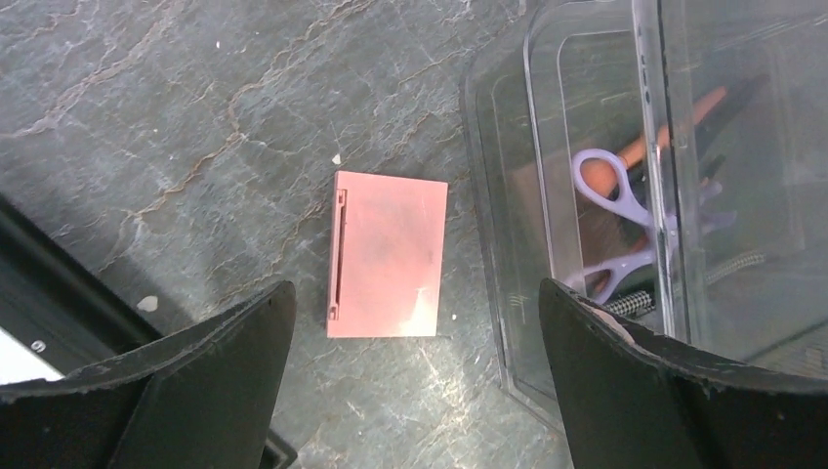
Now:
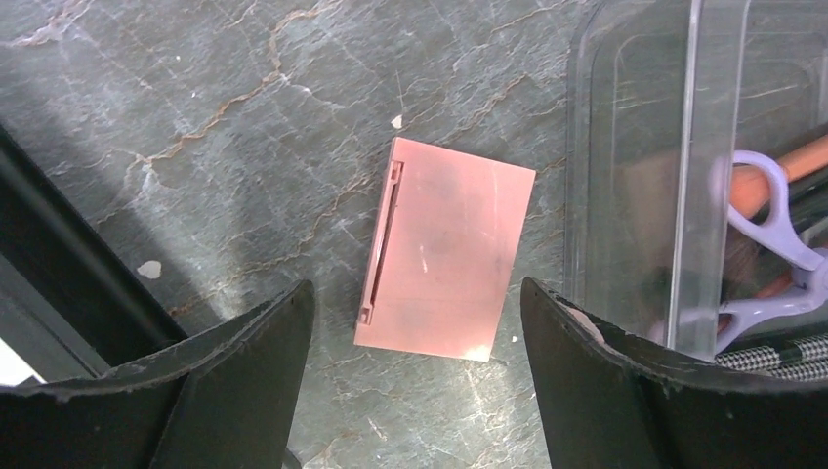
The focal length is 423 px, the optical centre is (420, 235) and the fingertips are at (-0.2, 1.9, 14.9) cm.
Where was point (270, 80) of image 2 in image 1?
[233, 139]
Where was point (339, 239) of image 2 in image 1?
[303, 257]
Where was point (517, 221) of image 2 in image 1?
[440, 223]
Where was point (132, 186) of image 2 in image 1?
[126, 236]
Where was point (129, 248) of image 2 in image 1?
[128, 288]
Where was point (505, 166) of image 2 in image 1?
[425, 182]
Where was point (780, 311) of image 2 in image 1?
[641, 262]
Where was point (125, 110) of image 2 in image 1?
[115, 177]
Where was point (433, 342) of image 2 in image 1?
[390, 327]
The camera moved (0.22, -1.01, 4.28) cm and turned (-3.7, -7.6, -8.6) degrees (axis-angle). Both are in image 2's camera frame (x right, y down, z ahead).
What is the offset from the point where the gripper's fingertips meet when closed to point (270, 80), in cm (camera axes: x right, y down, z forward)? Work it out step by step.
Match in image 1: (233, 139)
Lens distortion: small
Corrected for the turn = (233, 139) rotated by (3.7, 7.6, 8.6) degrees = (311, 93)
Shift in x = 311 - 270 = 41 px
Pixels from centre = 311 - 420 = -109 px
Depth = (focal length · move right - pixels from centre · move ahead) / shift = (423 · 0.22 - (-109) · 4.28) / 41 = (93.06 - (-466.52)) / 41 = 559.58 / 41 = 13.6 cm
Right of the camera = (x - centre x) · depth / focal length = (270 - 420) · 13.6 / 423 = -4.8 cm
Down from the camera = (y - centre y) · depth / focal length = (80 - 235) · 13.6 / 423 = -5.0 cm
From the fingertips = (right, down, depth) - fingertips = (-4.8, -5.0, 13.6) - (-0.2, 1.9, 14.9) = (-4.6, -6.9, -1.3) cm
Between the fingers? no
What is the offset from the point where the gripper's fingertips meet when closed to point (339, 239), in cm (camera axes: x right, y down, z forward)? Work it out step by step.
Match in image 1: (303, 257)
Lens distortion: small
Corrected for the turn = (303, 257) rotated by (3.7, 7.6, 8.6) degrees = (362, 216)
Shift in x = 362 - 339 = 23 px
Pixels from centre = 362 - 420 = -58 px
Depth = (focal length · move right - pixels from centre · move ahead) / shift = (423 · 0.22 - (-58) · 4.28) / 23 = (93.06 - (-248.24)) / 23 = 341.3 / 23 = 14.8 cm
Right of the camera = (x - centre x) · depth / focal length = (339 - 420) · 14.8 / 423 = -2.8 cm
Down from the camera = (y - centre y) · depth / focal length = (239 - 235) · 14.8 / 423 = 0.1 cm
From the fingertips = (right, down, depth) - fingertips = (-2.8, 0.1, 14.8) - (-0.2, 1.9, 14.9) = (-2.6, -1.8, -0.1) cm
Between the fingers? maybe
